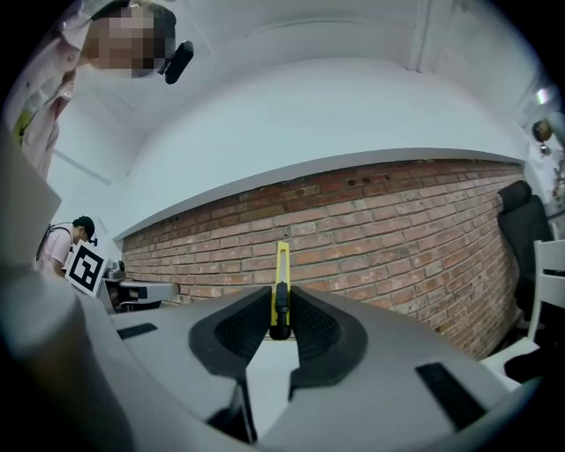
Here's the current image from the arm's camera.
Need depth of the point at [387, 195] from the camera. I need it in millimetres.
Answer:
I'd estimate 503 millimetres.
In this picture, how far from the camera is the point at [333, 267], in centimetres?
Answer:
48.0 centimetres.
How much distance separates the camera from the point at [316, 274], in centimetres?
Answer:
It's 48.7 centimetres away.
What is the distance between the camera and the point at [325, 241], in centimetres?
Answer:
Maybe 51.7 centimetres.
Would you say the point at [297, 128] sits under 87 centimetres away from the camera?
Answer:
Yes
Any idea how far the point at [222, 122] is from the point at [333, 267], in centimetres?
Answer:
Estimated: 108.8 centimetres.
